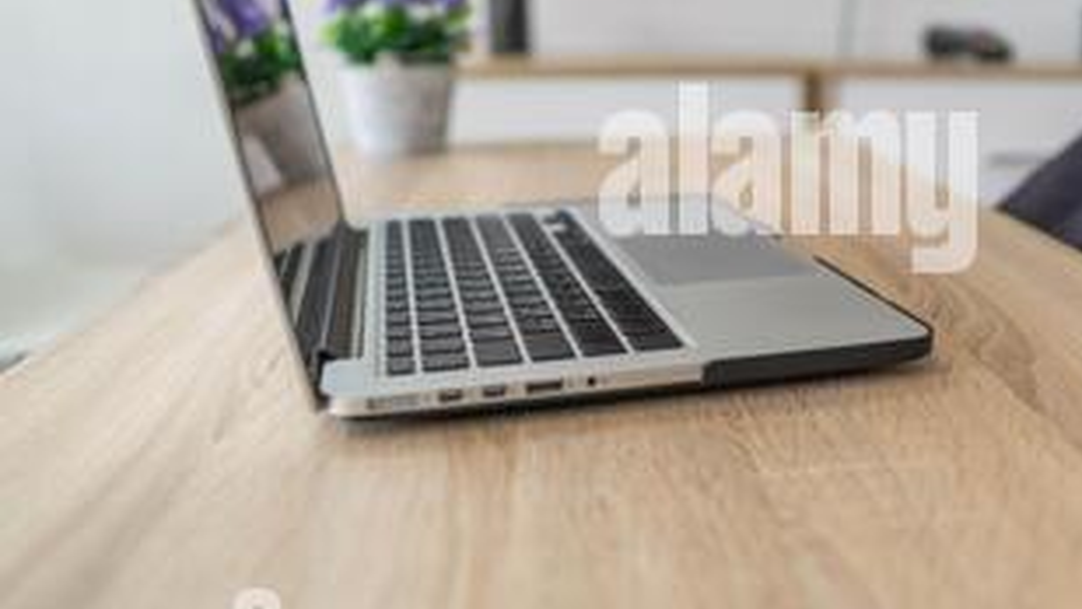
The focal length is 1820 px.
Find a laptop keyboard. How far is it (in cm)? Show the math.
Position in the image: (505, 295)
Edges: (383, 285), (667, 323)
Size in pixels = sqrt((667 - 383)^2 + (323 - 285)^2) = 287 px
Actual size ≈ 9.7 cm
Depth = focal length * actual size / size in pixels = 1820 * 9.7 / 287 = 61.5 cm
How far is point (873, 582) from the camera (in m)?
0.504
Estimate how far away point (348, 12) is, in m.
0.924
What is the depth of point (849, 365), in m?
0.581
